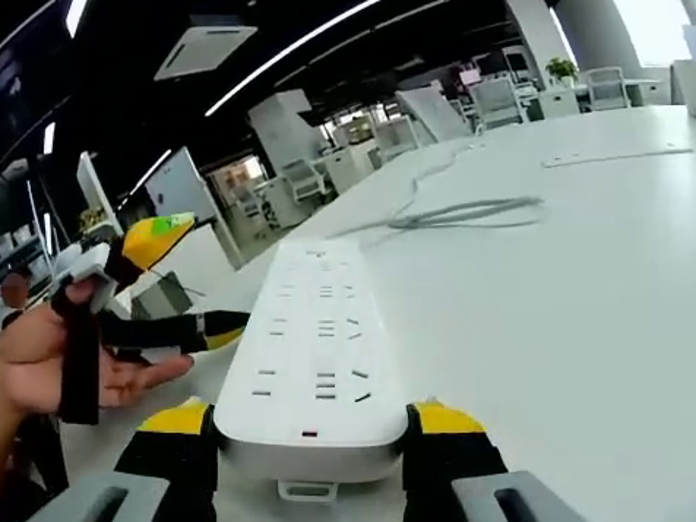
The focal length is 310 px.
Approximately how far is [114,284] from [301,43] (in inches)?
190.14

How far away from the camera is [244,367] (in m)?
0.117

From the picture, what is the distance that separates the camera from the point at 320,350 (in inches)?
5.27

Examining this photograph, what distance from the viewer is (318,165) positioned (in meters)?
3.911

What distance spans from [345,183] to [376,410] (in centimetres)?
373.6

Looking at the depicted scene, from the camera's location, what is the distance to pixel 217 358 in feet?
0.804

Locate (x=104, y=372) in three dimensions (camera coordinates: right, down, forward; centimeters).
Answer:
(-18.5, 8.7, 17.1)

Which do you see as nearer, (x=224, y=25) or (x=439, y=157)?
(x=439, y=157)

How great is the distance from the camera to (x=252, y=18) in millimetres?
2654

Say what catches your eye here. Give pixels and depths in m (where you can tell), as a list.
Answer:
- white power strip (312,351): 0.133 m
- flat sheet (611,154)
- white table (604,322)

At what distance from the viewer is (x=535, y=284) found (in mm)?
177

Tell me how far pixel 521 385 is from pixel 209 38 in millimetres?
3529

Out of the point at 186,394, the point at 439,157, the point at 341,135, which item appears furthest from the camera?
the point at 341,135

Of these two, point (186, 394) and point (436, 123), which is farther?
point (436, 123)

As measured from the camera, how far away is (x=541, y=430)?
93 mm

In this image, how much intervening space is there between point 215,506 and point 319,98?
6863 mm

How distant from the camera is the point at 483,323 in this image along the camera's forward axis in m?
0.168

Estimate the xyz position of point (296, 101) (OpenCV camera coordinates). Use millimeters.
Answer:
(-1018, -3401, 5857)
